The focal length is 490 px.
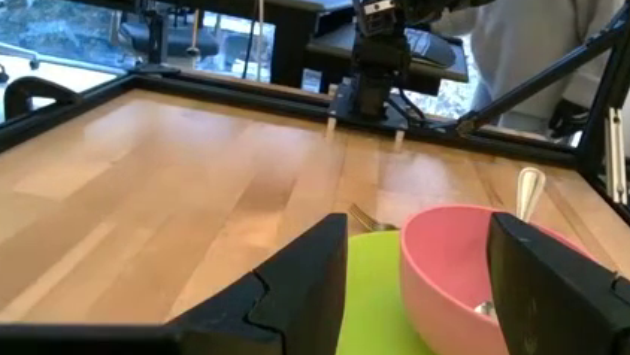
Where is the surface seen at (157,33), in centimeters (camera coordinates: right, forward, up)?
(-70.9, 227.2, 65.9)

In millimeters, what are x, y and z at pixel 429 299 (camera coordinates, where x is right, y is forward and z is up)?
(67, 279, -71)

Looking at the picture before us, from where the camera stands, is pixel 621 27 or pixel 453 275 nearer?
pixel 453 275

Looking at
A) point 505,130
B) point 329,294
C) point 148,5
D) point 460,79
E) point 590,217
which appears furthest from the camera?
point 148,5

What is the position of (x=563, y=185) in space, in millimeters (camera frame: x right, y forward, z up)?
(362, 664, -13)

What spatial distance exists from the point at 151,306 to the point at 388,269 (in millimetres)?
182

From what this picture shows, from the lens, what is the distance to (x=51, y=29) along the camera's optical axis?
358.1cm

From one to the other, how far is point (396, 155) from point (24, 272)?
17.98 inches

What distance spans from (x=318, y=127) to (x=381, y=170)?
15.8 cm

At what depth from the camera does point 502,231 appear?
101mm

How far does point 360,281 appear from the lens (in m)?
0.389

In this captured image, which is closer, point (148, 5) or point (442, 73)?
point (442, 73)

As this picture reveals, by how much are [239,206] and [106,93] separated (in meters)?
0.347

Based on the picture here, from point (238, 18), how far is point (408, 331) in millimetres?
899

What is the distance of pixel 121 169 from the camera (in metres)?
0.527

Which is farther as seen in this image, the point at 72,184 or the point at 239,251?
the point at 72,184

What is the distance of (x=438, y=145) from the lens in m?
0.749

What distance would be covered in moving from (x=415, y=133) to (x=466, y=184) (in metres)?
0.161

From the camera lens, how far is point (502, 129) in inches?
31.66

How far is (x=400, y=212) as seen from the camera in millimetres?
521

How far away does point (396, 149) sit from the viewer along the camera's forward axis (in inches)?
27.50

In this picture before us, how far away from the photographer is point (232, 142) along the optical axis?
633mm

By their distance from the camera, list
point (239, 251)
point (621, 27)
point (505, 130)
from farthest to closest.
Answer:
point (505, 130) → point (621, 27) → point (239, 251)
